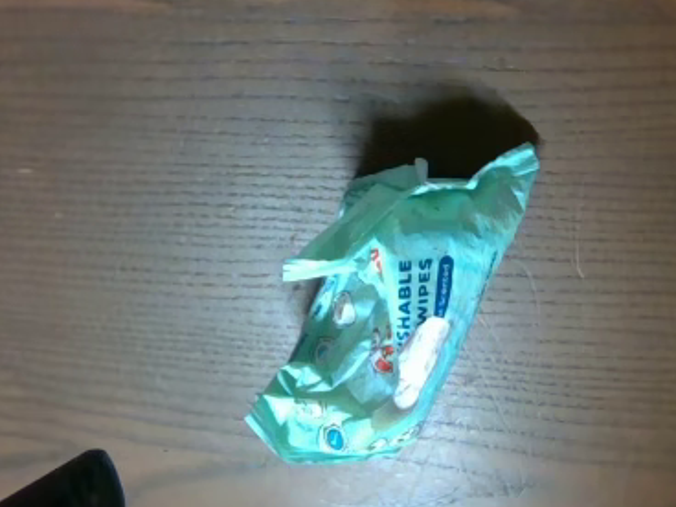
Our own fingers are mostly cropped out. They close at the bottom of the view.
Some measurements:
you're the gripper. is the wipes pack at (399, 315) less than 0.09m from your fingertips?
Yes
